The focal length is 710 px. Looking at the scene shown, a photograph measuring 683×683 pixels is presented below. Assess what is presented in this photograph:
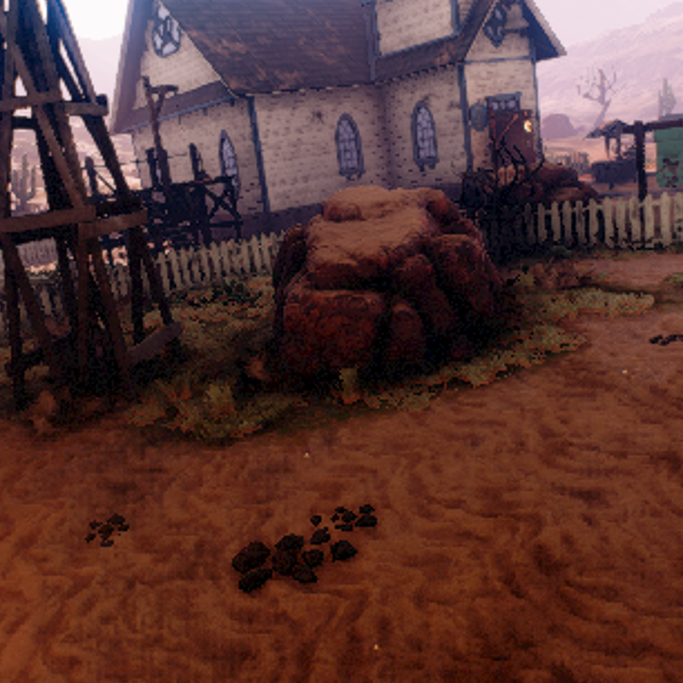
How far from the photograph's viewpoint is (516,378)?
25.7 feet

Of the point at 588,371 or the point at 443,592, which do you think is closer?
the point at 443,592

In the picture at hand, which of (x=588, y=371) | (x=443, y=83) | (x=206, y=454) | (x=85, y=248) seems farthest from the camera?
(x=443, y=83)

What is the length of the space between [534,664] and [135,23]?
28859 millimetres

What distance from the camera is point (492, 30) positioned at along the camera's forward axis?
2715 centimetres

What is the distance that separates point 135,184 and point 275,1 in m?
16.6

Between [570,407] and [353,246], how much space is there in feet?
10.4

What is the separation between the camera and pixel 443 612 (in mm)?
4162

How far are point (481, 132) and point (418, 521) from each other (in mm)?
22036

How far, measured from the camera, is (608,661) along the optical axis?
3698 millimetres

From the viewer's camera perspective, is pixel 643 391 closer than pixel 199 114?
Yes

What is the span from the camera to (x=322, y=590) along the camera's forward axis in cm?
456

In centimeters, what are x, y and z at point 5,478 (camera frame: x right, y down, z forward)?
(-328, 133, 686)

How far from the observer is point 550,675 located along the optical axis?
364 cm

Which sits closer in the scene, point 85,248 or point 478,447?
point 478,447

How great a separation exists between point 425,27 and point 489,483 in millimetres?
22690

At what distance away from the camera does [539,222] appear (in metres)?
14.8

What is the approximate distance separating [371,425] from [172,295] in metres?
10.3

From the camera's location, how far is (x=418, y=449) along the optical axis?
20.9 ft

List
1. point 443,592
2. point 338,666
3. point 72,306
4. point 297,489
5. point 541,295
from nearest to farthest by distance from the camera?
1. point 338,666
2. point 443,592
3. point 297,489
4. point 72,306
5. point 541,295

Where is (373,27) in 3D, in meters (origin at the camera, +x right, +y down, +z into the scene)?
(1.18, -11.85, 26.53)

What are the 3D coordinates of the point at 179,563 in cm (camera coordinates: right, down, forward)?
(-115, 155, 503)

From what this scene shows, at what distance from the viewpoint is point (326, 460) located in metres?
6.39
